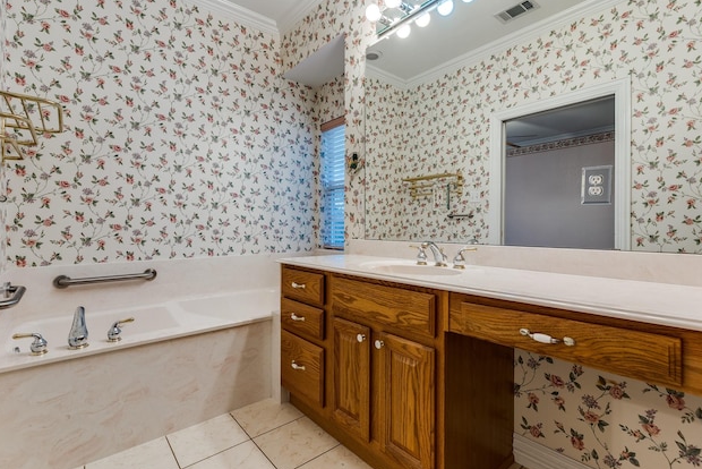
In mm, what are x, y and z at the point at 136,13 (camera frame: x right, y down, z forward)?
(-1415, -1459, 2188)

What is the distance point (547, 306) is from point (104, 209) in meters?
2.46

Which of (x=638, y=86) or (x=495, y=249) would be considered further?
(x=495, y=249)

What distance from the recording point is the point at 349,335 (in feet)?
4.78

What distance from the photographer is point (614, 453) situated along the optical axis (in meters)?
1.22

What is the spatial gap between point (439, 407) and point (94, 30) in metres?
2.80

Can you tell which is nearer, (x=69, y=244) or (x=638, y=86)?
(x=638, y=86)

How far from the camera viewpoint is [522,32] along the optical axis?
1.46 metres

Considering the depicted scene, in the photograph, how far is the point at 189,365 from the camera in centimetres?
176

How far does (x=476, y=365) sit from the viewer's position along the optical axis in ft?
4.12

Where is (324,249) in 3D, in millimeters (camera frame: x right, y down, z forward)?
(-245, 142, 3061)

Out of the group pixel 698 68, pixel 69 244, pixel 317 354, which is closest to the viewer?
pixel 698 68

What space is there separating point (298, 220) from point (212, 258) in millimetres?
821

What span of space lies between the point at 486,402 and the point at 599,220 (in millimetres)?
813

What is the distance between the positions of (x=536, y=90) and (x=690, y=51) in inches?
18.0

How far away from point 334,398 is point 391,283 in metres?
0.67

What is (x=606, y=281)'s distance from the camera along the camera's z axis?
113 centimetres

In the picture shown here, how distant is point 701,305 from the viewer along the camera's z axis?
0.79 m

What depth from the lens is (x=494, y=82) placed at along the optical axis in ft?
5.12

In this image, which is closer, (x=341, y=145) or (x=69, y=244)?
(x=69, y=244)

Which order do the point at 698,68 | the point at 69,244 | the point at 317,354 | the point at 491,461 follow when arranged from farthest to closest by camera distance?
the point at 69,244, the point at 317,354, the point at 491,461, the point at 698,68

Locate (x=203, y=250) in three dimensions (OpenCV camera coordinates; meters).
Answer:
(-1.12, 0.12, 2.50)

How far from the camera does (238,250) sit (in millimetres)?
2677
